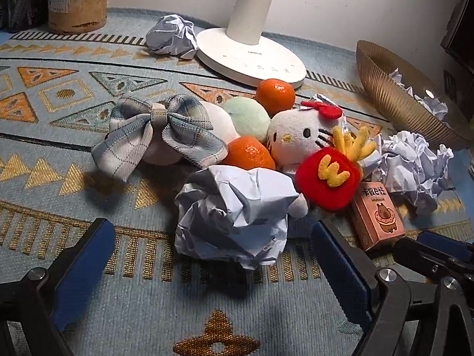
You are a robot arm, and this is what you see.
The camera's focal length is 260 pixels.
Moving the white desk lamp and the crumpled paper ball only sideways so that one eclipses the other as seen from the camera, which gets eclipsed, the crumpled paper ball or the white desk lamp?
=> the white desk lamp
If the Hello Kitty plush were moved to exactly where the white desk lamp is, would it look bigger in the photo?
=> no
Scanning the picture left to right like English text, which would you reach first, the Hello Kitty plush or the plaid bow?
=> the plaid bow
